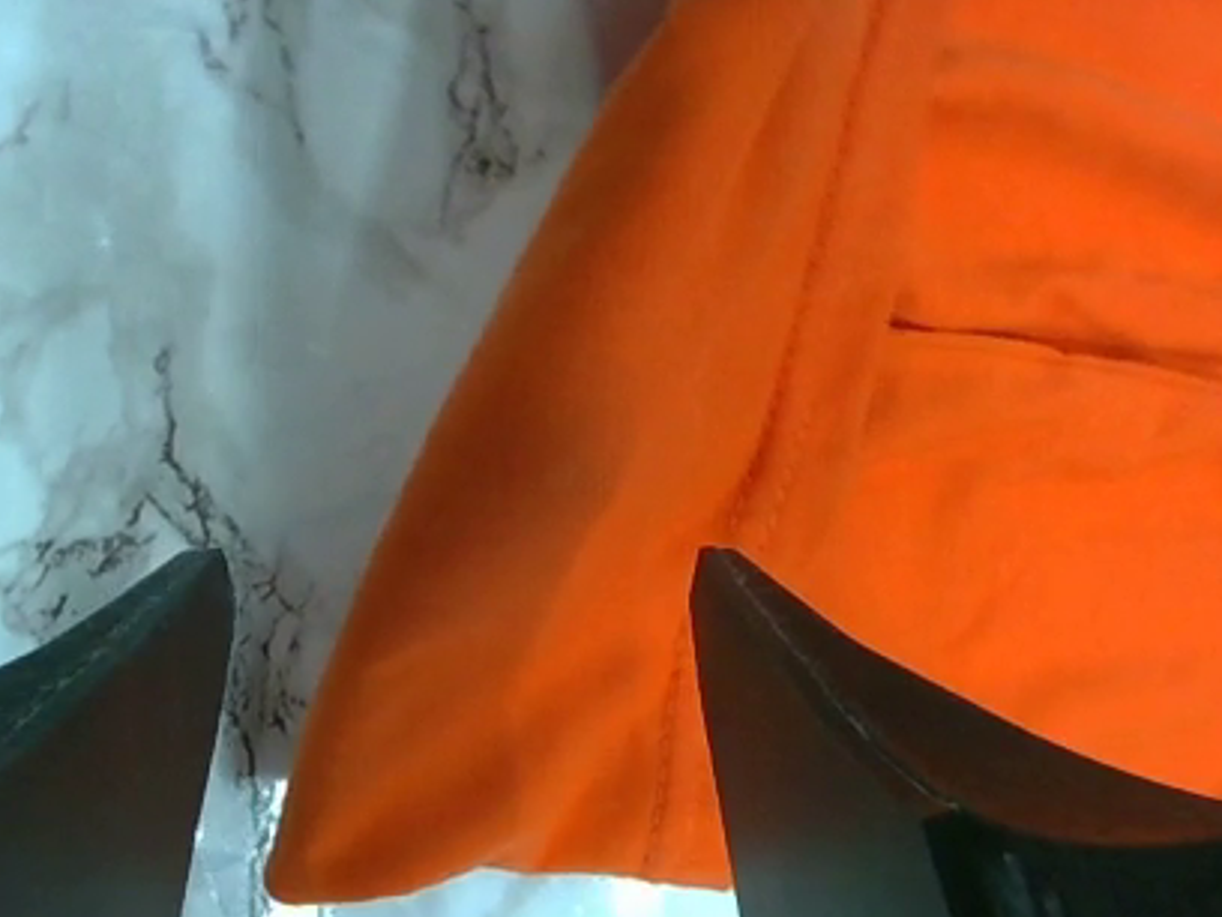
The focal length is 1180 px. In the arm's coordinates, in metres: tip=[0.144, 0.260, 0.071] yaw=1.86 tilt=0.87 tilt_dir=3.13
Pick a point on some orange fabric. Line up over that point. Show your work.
Orange fabric: at (986, 274)
Going straight down, the gripper lands at: (420, 557)
Gap right in the image: about 0.125 m
Gap up in the image: about 0.044 m
Image right, in the arm's axes = (cos(yaw), sin(yaw)) = (cos(1.86), sin(1.86)) = (-0.285, 0.958)
Image up, in the arm's axes = (-sin(yaw), cos(yaw)) = (-0.958, -0.285)
Move = gap right * image right + gap up * image up = 0.125 * (-0.285, 0.958) + 0.044 * (-0.958, -0.285) = (-0.078, 0.107) m
New position = tip + move = (0.144, 0.260) + (-0.078, 0.107) = (0.066, 0.367) m
Length of the move = sqrt((-0.078)^2 + 0.107^2) = 0.132 m
Lined up before moving (within 0.02 m)? 0.132 >= 0.02, so no
